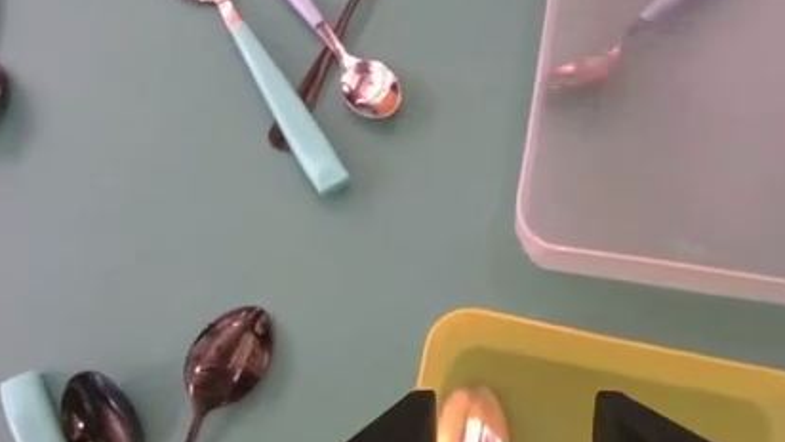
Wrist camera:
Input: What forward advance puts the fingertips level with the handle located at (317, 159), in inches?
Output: around 9.1 inches
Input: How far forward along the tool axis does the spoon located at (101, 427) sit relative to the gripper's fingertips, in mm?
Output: around 164 millimetres
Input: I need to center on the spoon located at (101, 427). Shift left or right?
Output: left
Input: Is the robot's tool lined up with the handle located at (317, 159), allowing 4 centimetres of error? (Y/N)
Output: N
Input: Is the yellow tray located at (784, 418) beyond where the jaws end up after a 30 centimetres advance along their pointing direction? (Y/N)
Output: N
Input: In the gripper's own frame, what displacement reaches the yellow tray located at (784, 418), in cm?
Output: right: 15.0 centimetres; down: 10.0 centimetres; forward: 17.2 centimetres
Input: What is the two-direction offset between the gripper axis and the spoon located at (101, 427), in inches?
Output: left: 7.3 inches; down: 4.0 inches
